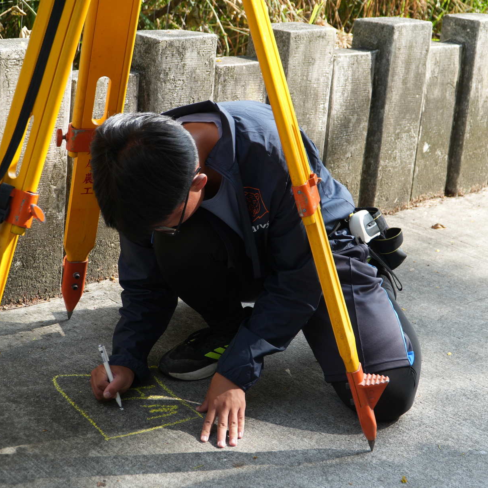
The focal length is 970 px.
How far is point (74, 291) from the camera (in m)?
2.509
